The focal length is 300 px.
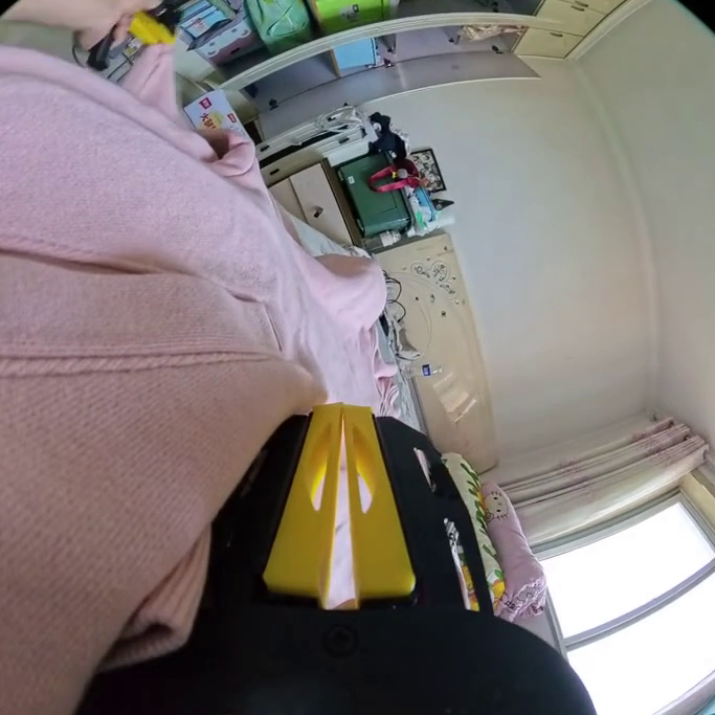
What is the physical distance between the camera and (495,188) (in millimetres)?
2181

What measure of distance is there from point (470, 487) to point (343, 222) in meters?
1.873

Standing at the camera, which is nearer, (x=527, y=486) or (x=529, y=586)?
(x=529, y=586)

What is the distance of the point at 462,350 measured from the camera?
98.39 inches

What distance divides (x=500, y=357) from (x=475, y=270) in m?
0.793

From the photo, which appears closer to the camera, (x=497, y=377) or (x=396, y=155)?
(x=396, y=155)

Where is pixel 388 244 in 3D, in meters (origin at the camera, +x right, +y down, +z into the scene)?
(0.232, -0.850, 2.180)

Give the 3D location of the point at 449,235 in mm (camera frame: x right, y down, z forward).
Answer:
(742, -1018, 2314)

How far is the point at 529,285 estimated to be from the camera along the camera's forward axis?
235.3 cm

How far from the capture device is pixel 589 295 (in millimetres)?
2283

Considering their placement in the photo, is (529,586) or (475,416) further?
(475,416)

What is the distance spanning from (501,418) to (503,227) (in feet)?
5.669

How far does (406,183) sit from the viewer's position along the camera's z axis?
73.56 inches

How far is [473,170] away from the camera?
2162mm

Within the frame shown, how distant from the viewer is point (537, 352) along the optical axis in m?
2.481

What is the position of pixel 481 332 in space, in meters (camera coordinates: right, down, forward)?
(1.070, -0.246, 2.495)

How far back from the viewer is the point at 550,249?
7.375 ft

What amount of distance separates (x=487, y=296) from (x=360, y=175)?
4.556 ft

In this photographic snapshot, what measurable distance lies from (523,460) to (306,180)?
3.143 metres

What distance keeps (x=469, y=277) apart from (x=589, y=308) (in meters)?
1.235

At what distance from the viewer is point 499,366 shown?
254.7cm
